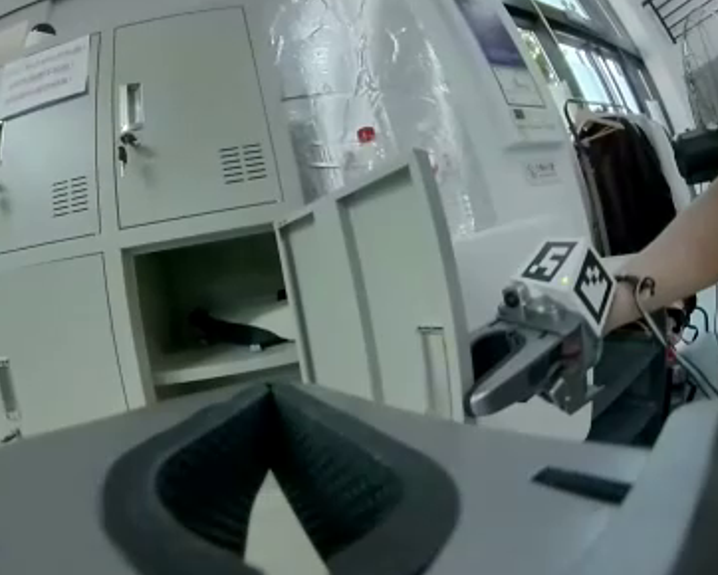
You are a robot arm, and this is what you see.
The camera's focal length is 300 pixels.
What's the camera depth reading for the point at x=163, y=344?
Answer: From the look of it, the point at x=163, y=344 is 0.516 m from the camera.
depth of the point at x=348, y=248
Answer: The point at x=348, y=248 has a depth from the camera of 0.329 m.
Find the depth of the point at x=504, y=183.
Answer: From the lens, the point at x=504, y=183 is about 1.174 m away.
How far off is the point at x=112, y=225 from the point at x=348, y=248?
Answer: Taking depth into account, the point at x=348, y=248 and the point at x=112, y=225 are 0.351 m apart.
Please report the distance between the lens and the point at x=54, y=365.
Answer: The scene depth at the point at x=54, y=365 is 0.304 m.
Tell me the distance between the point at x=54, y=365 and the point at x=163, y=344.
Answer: As the crow flies, the point at x=54, y=365 to the point at x=163, y=344 is 0.222 m.
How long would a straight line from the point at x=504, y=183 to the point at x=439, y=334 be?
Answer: A string stretched from the point at x=504, y=183 to the point at x=439, y=334 would measure 1.133 m.
